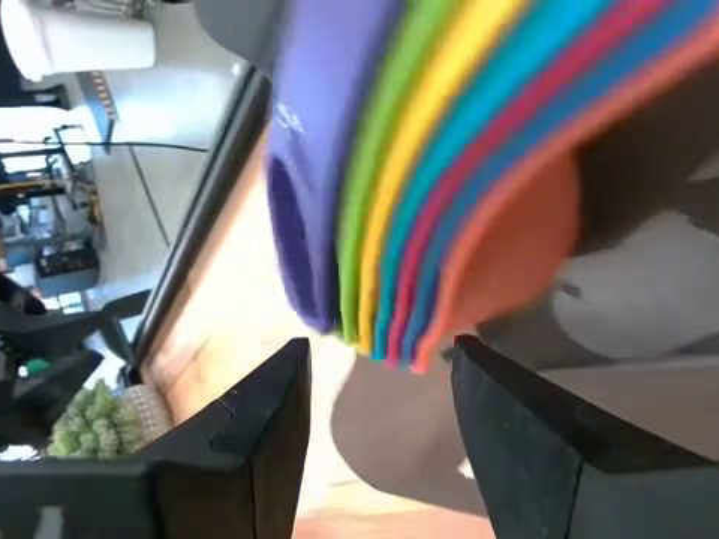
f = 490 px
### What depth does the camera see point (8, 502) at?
3.4 centimeters

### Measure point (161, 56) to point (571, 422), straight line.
295.3 centimeters

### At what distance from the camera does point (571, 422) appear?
6.8 centimeters

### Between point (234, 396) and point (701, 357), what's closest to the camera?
point (234, 396)

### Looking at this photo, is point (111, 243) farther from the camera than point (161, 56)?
yes

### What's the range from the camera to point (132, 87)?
297.7 centimeters

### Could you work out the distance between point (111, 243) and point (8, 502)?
477.9 centimeters

